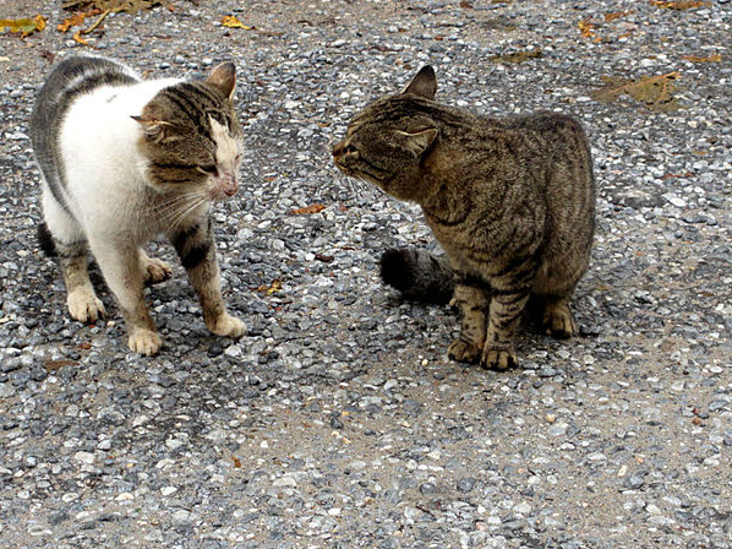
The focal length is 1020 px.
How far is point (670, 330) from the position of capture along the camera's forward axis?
4696 mm

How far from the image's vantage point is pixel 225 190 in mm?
4178

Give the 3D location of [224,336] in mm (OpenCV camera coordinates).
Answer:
(-671, 293, 4820)

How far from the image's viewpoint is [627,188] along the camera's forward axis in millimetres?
5836

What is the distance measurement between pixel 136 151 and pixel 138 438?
3.85 ft

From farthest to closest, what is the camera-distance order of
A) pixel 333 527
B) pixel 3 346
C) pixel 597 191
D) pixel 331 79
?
pixel 331 79 → pixel 597 191 → pixel 3 346 → pixel 333 527

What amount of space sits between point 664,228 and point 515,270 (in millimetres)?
1471

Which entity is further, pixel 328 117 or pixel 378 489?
pixel 328 117

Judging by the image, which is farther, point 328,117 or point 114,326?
point 328,117

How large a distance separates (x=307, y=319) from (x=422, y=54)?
9.65ft

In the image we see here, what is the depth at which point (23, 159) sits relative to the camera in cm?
626

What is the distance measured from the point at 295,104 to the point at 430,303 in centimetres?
224

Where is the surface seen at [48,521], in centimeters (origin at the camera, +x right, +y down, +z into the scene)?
(-117, 91, 373)

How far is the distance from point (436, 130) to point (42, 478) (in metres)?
2.10

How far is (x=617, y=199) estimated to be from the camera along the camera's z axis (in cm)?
575

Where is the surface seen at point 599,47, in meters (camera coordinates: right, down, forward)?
(1.64, -1.60, 7.22)

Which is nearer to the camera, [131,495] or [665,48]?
[131,495]

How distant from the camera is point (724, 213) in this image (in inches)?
218

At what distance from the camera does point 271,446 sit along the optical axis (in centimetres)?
411

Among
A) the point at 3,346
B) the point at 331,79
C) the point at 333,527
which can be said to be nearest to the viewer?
the point at 333,527

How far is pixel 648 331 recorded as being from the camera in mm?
4709

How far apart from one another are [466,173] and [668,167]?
218 cm

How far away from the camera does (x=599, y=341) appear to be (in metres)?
4.68
